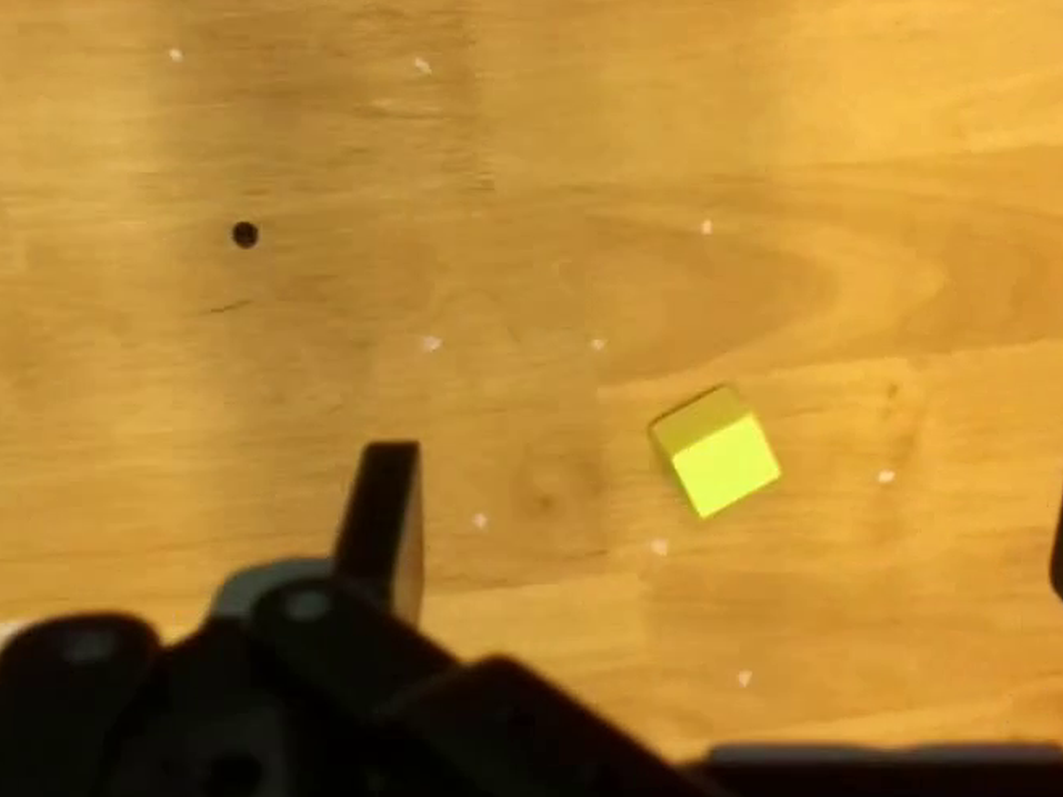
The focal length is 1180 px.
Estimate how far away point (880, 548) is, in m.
0.482
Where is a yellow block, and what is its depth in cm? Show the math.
Location: (707, 433)
Edges: (690, 402), (742, 497)
Size in pixels = √((742 − 690)² + (497 − 402)²) = 108 px
Actual size ≈ 4.1 cm
Depth = focal length × actual size ÷ size in pixels = 1180 × 4.1 ÷ 108 = 44.8 cm
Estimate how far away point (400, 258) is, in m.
0.434
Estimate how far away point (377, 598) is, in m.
0.122
